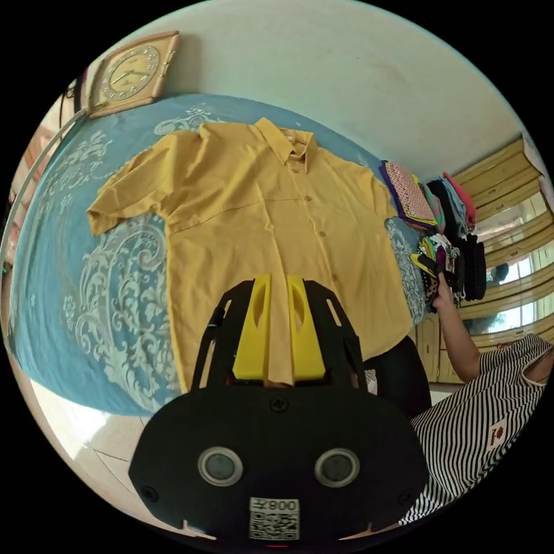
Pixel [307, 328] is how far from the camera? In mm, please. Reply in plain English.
The z-distance from the camera to pixel [307, 328] is 81 millimeters.

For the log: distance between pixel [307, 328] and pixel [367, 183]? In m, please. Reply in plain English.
From pixel [307, 328] to pixel [367, 183] it is 0.809 meters.

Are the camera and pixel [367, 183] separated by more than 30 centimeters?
Yep.

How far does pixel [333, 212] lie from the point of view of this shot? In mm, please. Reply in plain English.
Measured from the camera, pixel [333, 212] is 464 millimeters away.

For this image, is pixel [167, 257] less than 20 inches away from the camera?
Yep.

